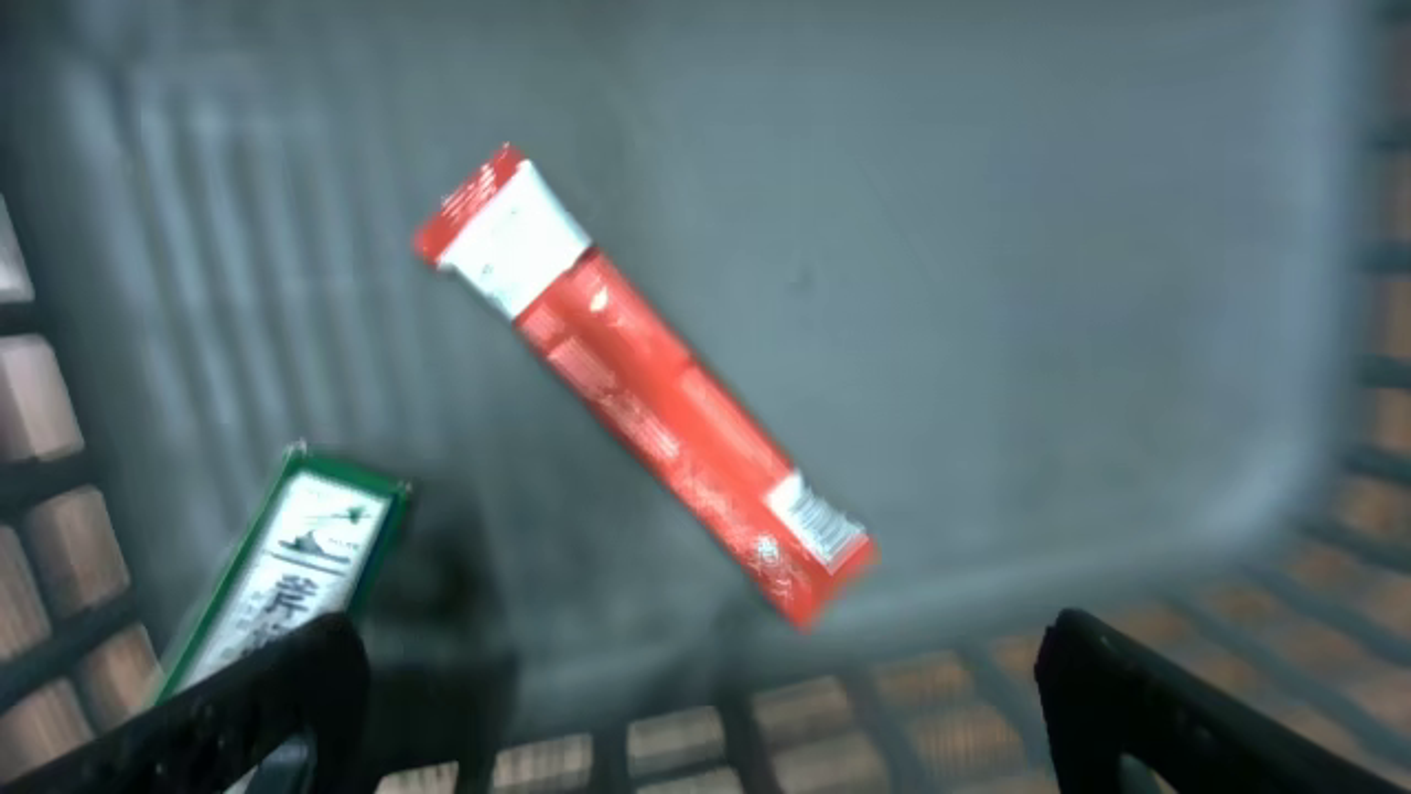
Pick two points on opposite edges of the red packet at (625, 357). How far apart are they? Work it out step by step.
Real size ≈ 15.5 cm
Edges: (458, 190), (847, 577)
Apparent size = √((847 - 458)² + (577 - 190)²) = 549 px
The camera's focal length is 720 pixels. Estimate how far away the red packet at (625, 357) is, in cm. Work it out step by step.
Distance = focal length × real size / apparent size = 720 × 15.5 / 549 = 20.3 cm
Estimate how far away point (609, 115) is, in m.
0.188
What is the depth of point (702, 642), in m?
0.213
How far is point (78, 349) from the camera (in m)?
0.166
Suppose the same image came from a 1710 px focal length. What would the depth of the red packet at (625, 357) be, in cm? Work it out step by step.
Distance = focal length × real size / apparent size = 1710 × 15.5 / 549 = 48.3 cm
